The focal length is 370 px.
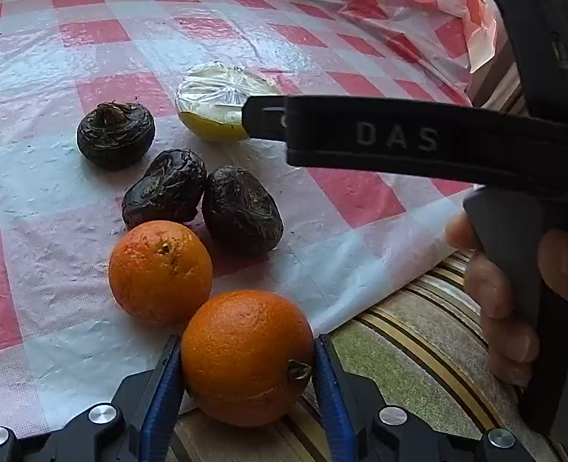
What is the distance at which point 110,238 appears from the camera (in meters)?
0.146

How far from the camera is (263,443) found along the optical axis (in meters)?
0.108

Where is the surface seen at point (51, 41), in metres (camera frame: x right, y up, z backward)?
(-0.182, 0.158, -0.224)

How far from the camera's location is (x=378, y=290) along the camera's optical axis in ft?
0.604

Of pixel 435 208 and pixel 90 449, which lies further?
pixel 435 208

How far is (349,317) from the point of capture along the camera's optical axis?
0.168 meters

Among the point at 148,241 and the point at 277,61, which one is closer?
the point at 148,241

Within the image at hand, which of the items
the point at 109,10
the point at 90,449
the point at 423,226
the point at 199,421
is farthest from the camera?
the point at 109,10

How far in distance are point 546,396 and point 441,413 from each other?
52 mm

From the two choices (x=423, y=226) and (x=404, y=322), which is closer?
(x=404, y=322)

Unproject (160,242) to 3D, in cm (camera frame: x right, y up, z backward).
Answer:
(-4.0, -0.4, -11.6)

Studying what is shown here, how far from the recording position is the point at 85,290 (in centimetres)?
12.8

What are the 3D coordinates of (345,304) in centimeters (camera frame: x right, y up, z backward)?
(2.9, -3.4, -17.1)

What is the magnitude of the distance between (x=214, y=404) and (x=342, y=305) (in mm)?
87

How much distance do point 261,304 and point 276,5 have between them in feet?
1.575

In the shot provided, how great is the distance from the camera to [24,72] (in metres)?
0.192

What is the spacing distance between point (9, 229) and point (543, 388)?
24.2 centimetres

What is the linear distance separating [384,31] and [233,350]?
55.7 cm

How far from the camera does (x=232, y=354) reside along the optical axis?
0.099 meters

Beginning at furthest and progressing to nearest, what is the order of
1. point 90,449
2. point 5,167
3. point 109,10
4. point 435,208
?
point 109,10 → point 435,208 → point 5,167 → point 90,449

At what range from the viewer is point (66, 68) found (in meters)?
0.208

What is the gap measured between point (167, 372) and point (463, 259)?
231mm

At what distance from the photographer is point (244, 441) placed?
0.108 metres
